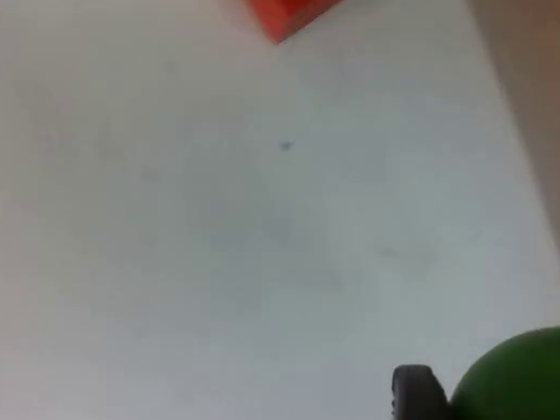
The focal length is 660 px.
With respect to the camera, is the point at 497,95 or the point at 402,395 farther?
the point at 497,95

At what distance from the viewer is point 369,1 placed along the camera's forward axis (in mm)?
263

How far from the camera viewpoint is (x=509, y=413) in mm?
96

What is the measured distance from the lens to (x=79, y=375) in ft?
0.848

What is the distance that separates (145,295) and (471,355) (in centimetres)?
13.5

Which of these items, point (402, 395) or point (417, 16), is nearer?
point (402, 395)

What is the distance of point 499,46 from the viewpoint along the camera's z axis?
0.268 m

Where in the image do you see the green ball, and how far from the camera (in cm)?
[548, 402], 9.4 cm

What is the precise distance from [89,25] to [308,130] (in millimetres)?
91

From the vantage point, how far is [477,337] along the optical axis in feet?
0.890

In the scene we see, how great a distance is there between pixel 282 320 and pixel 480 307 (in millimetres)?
82

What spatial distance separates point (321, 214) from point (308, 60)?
0.061 m

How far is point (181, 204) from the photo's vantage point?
0.260 meters

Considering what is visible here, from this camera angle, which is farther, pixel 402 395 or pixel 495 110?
pixel 495 110

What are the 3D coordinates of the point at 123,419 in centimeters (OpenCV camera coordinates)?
(-6.1, 8.2, 26.0)

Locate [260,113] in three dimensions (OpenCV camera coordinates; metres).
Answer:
(-0.008, -0.038, 0.261)

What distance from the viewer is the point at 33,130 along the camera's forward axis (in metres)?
0.255

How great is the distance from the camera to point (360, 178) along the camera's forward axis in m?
0.265
